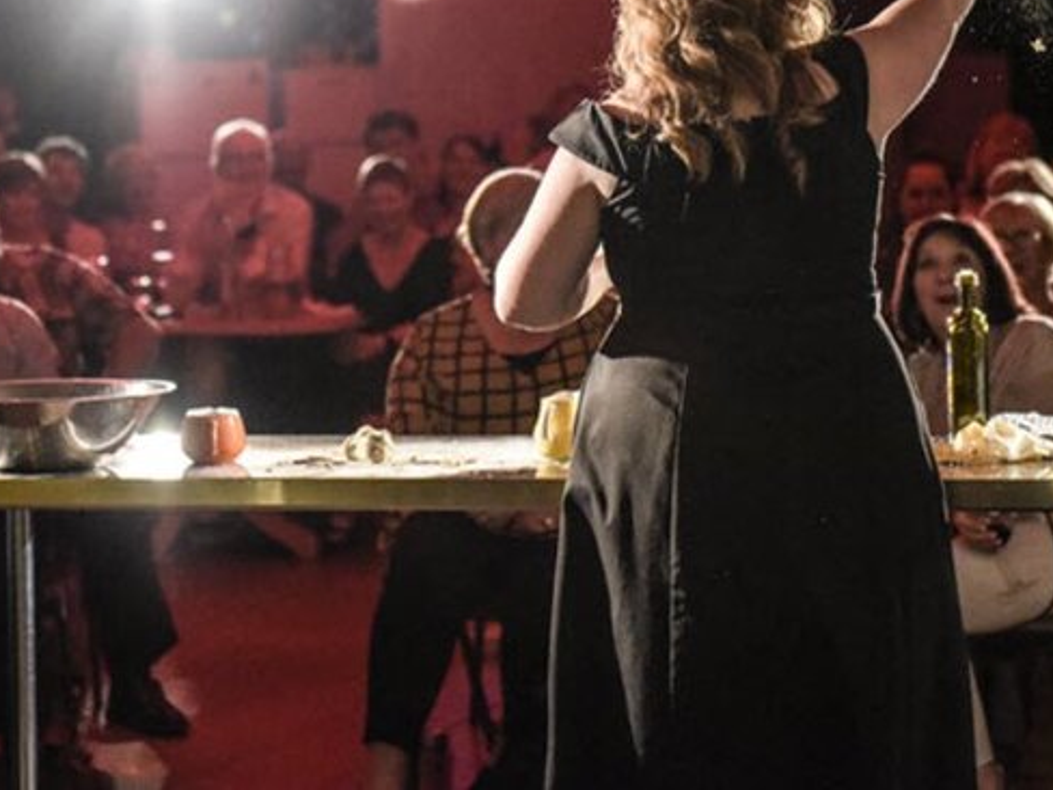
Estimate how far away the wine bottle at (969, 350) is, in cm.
420.7
